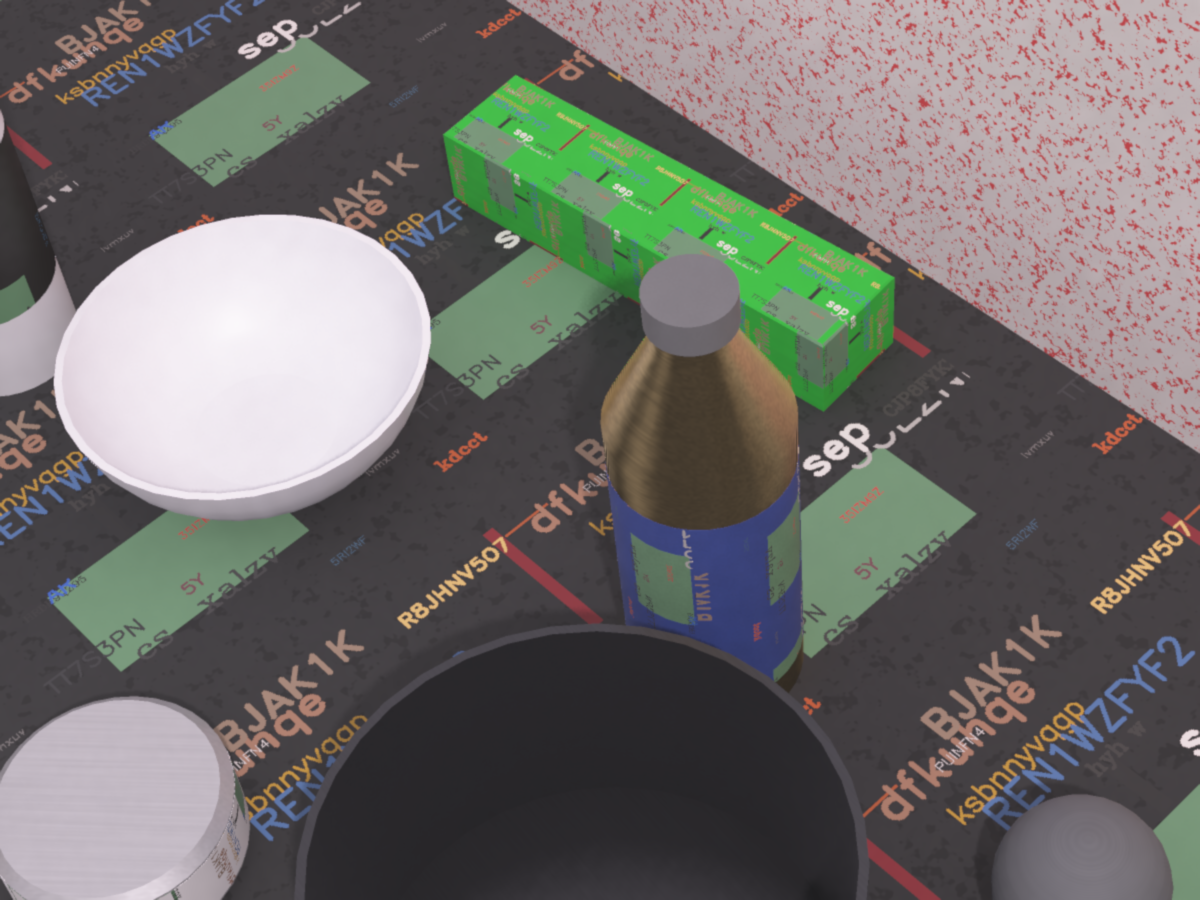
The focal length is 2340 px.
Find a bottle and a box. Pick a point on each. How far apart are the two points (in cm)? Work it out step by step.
Bottle: pixel (706, 475), depth ≈ 72.2 cm
Box: pixel (660, 215), depth ≈ 93.5 cm
Difference across the image ≈ 10.2 cm
Depth difference = 93.5 - 72.2 = 21.3 cm
Straight-line distance = √(difference across the image² + depth difference²) = √(10.2² + 21.3²) = 23.6 cm
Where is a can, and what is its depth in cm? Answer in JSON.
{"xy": [122, 807], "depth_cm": 78.6}
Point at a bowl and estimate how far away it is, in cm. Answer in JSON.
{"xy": [245, 366], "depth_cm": 94.9}
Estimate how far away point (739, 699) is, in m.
0.74
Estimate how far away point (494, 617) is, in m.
0.87
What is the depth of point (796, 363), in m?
0.91
